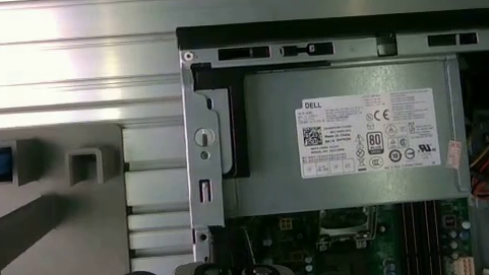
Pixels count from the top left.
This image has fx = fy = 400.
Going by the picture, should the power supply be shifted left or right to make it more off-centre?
right

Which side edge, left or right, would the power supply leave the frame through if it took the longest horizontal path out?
left

